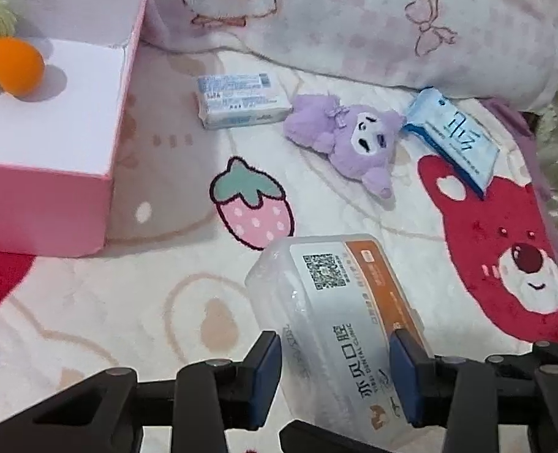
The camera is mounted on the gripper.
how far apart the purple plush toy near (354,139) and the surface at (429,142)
0.13 m
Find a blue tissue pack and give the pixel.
(452,139)
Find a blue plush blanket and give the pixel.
not in this picture
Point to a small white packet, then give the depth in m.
(241,101), 0.38 m
